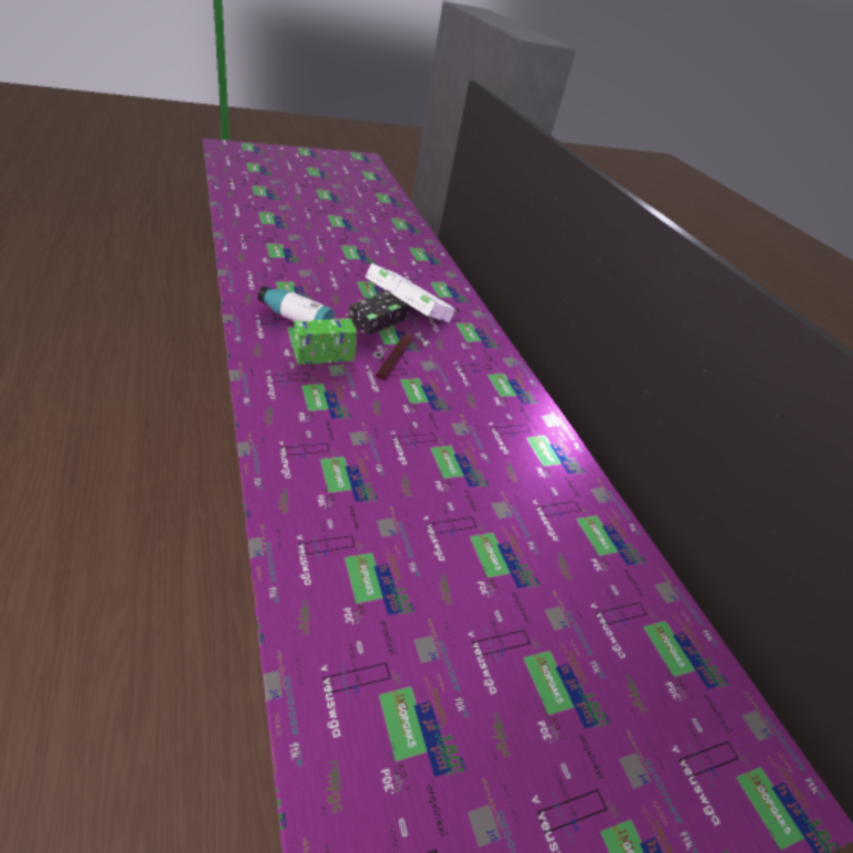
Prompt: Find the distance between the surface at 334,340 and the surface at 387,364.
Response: 4 inches

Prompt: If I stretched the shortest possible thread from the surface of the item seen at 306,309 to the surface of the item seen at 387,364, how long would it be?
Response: 5 inches

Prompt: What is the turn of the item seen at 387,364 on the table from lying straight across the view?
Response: 72°

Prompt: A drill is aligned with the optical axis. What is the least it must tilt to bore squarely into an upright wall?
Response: 41°

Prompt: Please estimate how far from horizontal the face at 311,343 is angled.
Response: 90°

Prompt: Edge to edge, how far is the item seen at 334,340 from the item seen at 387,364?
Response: 2 inches

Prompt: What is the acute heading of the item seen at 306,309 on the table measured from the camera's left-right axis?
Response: 25°

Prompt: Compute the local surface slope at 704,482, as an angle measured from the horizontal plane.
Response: 90°

